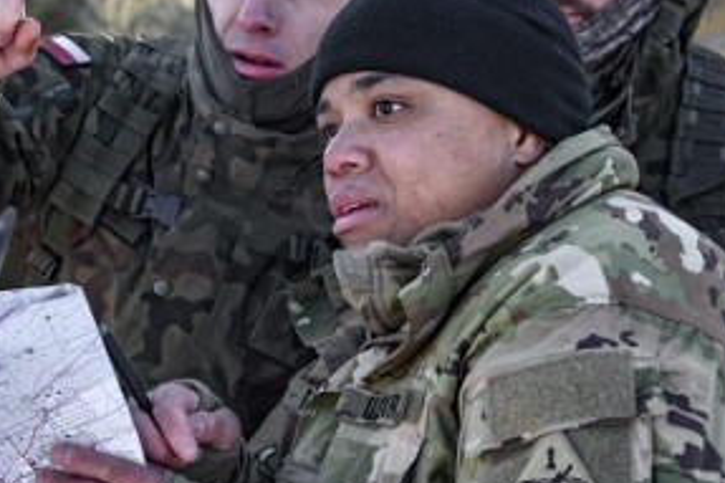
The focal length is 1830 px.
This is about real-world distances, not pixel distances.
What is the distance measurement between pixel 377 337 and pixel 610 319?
12.3 inches

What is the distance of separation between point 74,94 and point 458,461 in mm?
1211

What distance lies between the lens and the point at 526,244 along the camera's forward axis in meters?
1.71

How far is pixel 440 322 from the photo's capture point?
173cm

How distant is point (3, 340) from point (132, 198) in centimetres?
76

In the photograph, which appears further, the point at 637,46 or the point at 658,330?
the point at 637,46

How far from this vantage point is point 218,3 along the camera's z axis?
264 centimetres

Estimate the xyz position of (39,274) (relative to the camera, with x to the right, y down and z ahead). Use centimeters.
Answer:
(-47, 5, 263)

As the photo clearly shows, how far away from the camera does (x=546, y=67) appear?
1814 mm

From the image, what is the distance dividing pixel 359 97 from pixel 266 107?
0.74 metres

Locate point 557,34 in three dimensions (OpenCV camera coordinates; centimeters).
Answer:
(19, -21, 185)

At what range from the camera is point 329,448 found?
5.97ft

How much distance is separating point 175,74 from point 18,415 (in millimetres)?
1019

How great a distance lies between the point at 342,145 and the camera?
71.8 inches

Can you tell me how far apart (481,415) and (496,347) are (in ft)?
0.22

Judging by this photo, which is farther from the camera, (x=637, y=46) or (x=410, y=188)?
(x=637, y=46)

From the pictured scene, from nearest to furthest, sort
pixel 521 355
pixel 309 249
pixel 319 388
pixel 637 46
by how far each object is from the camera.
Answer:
pixel 521 355
pixel 319 388
pixel 309 249
pixel 637 46

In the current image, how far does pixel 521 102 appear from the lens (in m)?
1.78

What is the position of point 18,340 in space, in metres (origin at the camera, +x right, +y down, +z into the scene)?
(-0.35, 0.10, 1.84)

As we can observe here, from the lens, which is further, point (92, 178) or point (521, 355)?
point (92, 178)

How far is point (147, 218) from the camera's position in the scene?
2.59 metres

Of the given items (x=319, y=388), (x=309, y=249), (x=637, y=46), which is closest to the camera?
(x=319, y=388)

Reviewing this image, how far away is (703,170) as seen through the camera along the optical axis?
2.92 m
